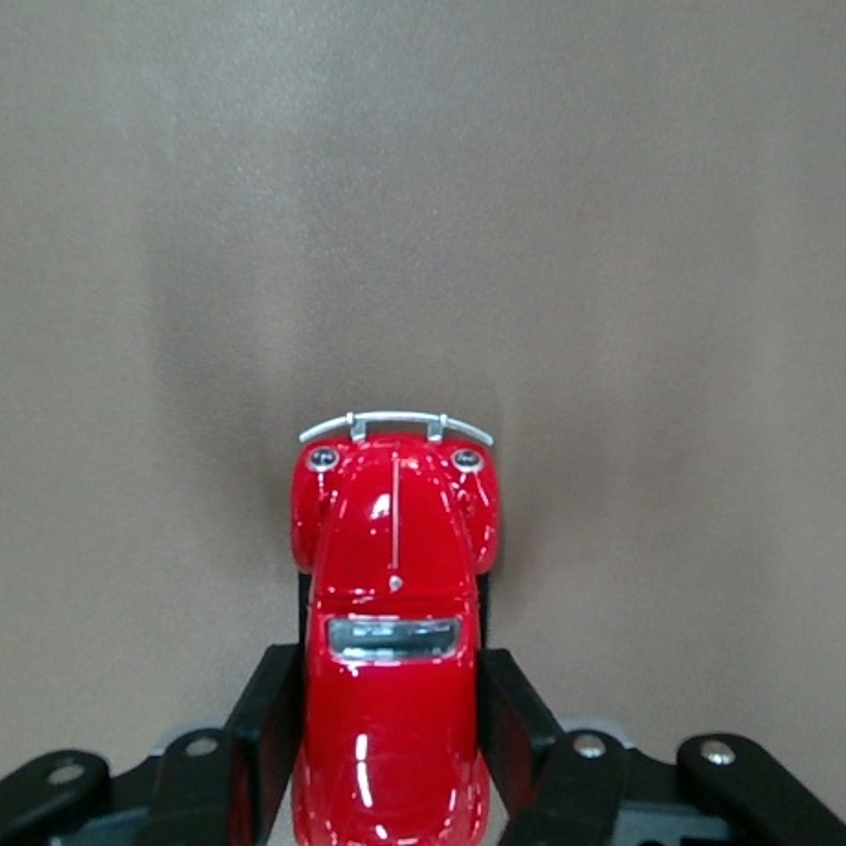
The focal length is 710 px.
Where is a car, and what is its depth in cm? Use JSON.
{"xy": [393, 505], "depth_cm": 13.6}
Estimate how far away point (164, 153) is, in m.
0.158
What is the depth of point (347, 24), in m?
0.158
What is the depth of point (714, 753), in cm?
10.9
